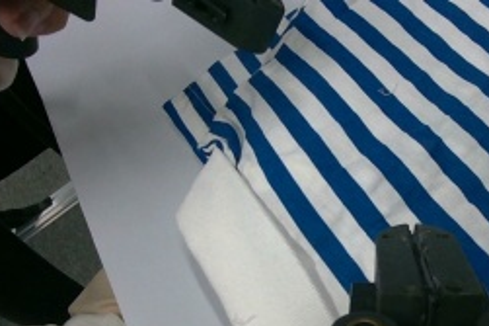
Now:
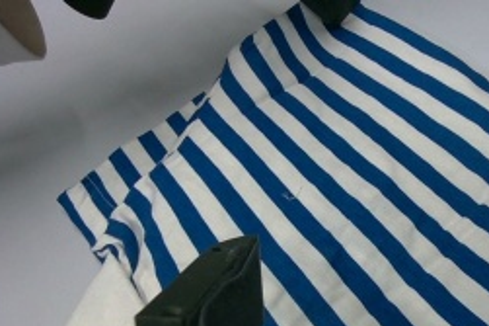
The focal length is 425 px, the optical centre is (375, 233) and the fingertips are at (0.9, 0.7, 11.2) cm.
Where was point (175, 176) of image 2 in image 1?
[273, 80]
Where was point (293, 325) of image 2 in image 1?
[392, 209]
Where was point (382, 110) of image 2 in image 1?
[481, 8]
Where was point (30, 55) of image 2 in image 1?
out of view
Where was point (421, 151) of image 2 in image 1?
out of view
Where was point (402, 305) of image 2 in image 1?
out of view
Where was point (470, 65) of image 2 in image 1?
out of view
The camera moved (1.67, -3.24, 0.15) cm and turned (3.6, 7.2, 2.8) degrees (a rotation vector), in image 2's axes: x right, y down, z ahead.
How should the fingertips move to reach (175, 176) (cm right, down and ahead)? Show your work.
Match in image 1: (273, 80)
Lens distortion: small
With the camera's turn undone = (273, 80) rotated by (-3.6, -7.2, -2.8) degrees = (210, 111)
Shift in y = 111 − 176 = -65 px
Pixels from centre = 111 − 233 = -122 px
Depth = (focal length × move down − pixels from centre × move ahead) / shift = (425 × (-3.24) − (-122) × 0.15) / (-65) = (-1377 − (-18.3)) / (-65) = -1358.7 / (-65) = 20.9 cm
Right of the camera = (x − centre x) × depth / focal length = (175 − 375) × 20.9 / 425 = -9.8 cm
Down from the camera = (y − centre y) × depth / focal length = (176 − 233) × 20.9 / 425 = -2.8 cm
Offset = (right, down, depth) − fingertips = (-9.8, -2.8, 20.9) − (0.9, 0.7, 11.2) = (-10.7, -3.5, 9.7) cm
Would closing now pinch that exact spot? no
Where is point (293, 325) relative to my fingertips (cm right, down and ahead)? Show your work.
Match in image 1: (392, 209)
Lens distortion: small
With the camera's turn undone = (392, 209) rotated by (-3.6, -7.2, -2.8) degrees = (338, 236)
Shift in y = 236 − 325 = -89 px
Pixels from centre = 236 − 233 = 3 px
Depth = (focal length × move down − pixels from centre × move ahead) / shift = (425 × (-3.24) − 3 × 0.15) / (-89) = (-1377 − 0.45) / (-89) = -1377.45 / (-89) = 15.5 cm
Right of the camera = (x − centre x) × depth / focal length = (293 − 375) × 15.5 / 425 = -3.0 cm
Down from the camera = (y − centre y) × depth / focal length = (325 − 233) × 15.5 / 425 = 3.4 cm
Offset = (right, down, depth) − fingertips = (-3.0, 3.4, 15.5) − (0.9, 0.7, 11.2) = (-3.9, 2.7, 4.3) cm
Would closing now pinch that exact spot? no
